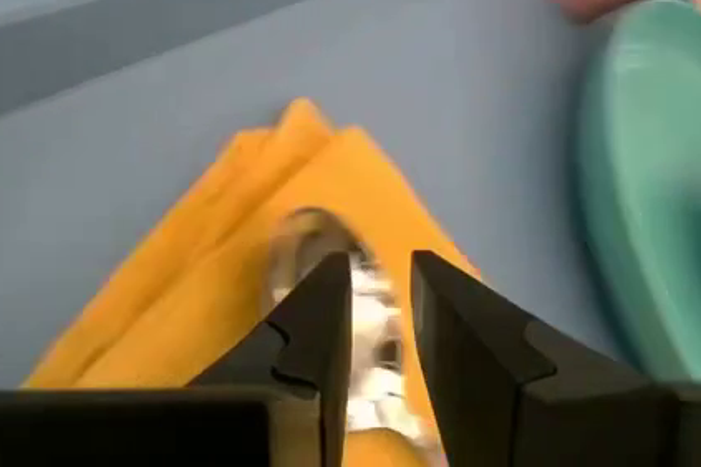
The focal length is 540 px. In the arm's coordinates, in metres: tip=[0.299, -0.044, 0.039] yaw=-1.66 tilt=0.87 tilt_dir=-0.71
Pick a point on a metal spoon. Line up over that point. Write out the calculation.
Metal spoon: pixel (309, 239)
Where the gripper would land: (263, 291)
Error right in the picture ≈ 0.003 m
Error up in the picture ≈ 0.012 m
Picture right, in the arm's axes = (cos(yaw), sin(yaw)) = (cos(-1.66), sin(-1.66)) = (-0.089, -0.996)
Picture up, in the arm's axes = (-sin(yaw), cos(yaw)) = (0.996, -0.089)
Move = error right · picture right + error up · picture up = 0.003 · (-0.089, -0.996) + 0.012 · (0.996, -0.089) = (0.012, -0.004) m
Target = tip + move = (0.299, -0.044) + (0.012, -0.004) = (0.311, -0.048) m
Distance to move = √(0.012² + (-0.004)²) = 0.013 m
Lined up before moving (within 0.02 m)? 0.013 < 0.02, so yes
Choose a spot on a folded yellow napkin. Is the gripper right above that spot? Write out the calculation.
Folded yellow napkin: pixel (206, 252)
Where the gripper would land: (263, 291)
Error right in the picture ≈ -0.021 m
Error up in the picture ≈ 0.008 m
Picture right, in the arm's axes = (cos(yaw), sin(yaw)) = (cos(-1.66), sin(-1.66)) = (-0.089, -0.996)
Picture up, in the arm's axes = (-sin(yaw), cos(yaw)) = (0.996, -0.089)
Move = error right · picture right + error up · picture up = -0.021 · (-0.089, -0.996) + 0.008 · (0.996, -0.089) = (0.010, 0.020) m
Target = tip + move = (0.299, -0.044) + (0.010, 0.020) = (0.309, -0.024) m
Distance to move = √(0.010² + 0.020²) = 0.022 m
Lined up (within 0.02 m)? 0.022 ≥ 0.02, so no
